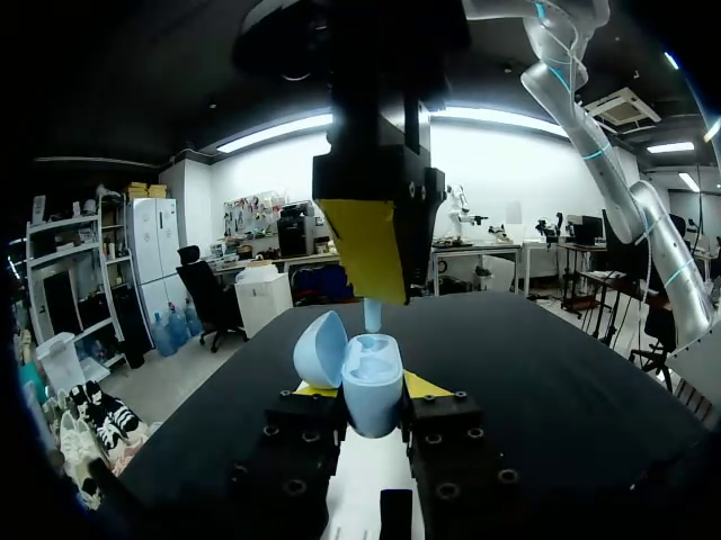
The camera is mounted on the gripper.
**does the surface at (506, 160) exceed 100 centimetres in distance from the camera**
yes

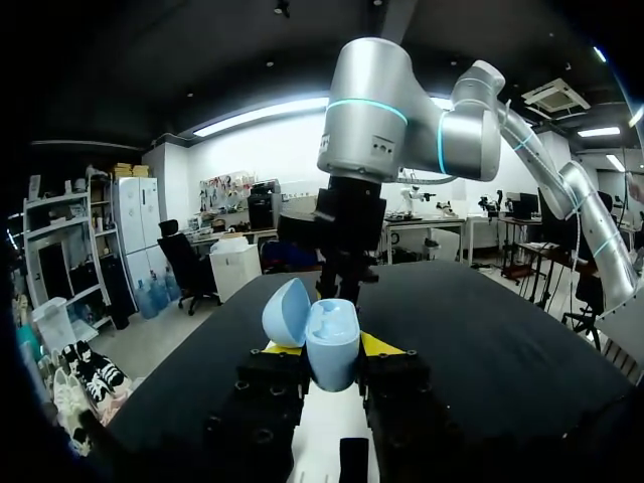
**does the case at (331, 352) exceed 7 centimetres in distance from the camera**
yes

